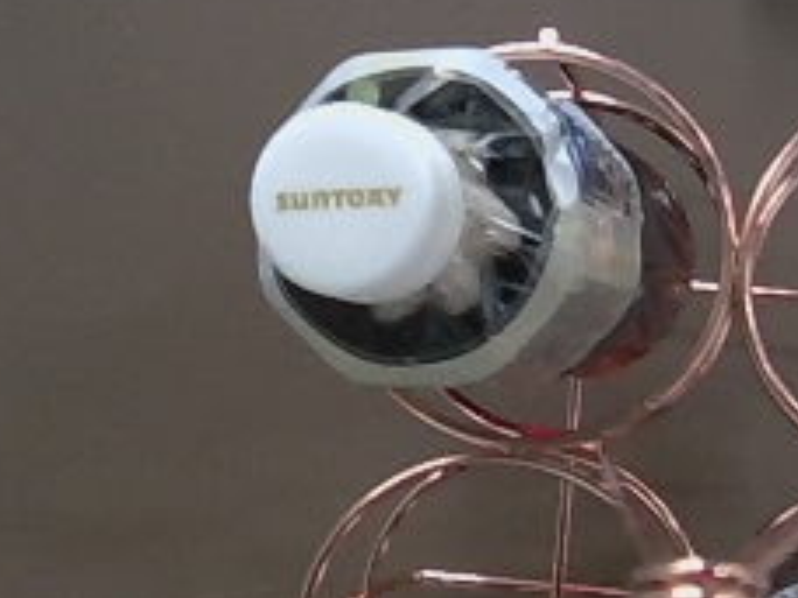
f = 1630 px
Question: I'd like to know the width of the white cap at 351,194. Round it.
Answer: About 4 centimetres.

